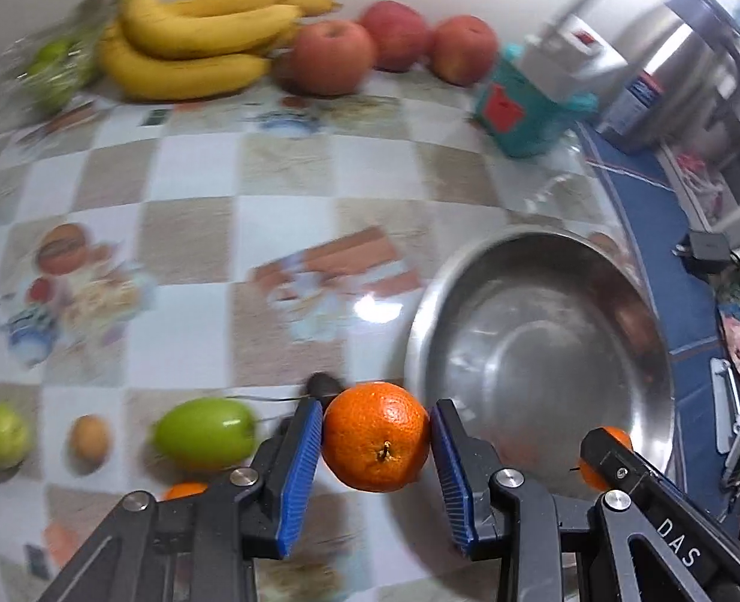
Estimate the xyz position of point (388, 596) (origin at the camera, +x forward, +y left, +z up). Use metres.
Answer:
(0.159, -0.010, -0.167)

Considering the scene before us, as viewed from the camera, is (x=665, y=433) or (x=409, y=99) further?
(x=409, y=99)

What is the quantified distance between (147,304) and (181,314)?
2.4 cm

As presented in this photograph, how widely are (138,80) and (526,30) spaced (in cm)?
42.6

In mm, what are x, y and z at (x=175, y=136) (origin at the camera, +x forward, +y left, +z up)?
(233, 148, 127)

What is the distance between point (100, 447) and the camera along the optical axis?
0.471 ft

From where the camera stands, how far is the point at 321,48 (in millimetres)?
236

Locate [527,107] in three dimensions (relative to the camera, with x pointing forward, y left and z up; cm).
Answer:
(25.3, -12.9, 16.0)

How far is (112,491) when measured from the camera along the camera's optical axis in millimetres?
148

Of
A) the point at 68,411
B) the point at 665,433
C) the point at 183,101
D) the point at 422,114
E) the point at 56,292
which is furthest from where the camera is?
the point at 422,114

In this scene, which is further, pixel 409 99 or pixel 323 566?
pixel 409 99

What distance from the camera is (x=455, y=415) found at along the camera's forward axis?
0.107 m

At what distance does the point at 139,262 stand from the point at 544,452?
0.947 ft

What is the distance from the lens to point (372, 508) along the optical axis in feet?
0.587

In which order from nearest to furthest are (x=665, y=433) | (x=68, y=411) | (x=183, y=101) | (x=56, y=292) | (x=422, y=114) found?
(x=68, y=411) < (x=56, y=292) < (x=665, y=433) < (x=183, y=101) < (x=422, y=114)

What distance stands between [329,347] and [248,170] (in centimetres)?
13.5

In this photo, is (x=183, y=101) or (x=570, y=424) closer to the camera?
(x=570, y=424)

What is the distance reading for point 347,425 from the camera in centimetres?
11.3

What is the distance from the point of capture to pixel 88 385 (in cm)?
16.6

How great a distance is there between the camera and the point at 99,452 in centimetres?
14.3

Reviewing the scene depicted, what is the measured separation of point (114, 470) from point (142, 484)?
19 millimetres

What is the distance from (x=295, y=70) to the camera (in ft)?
0.835

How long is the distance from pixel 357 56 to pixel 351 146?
0.259 ft
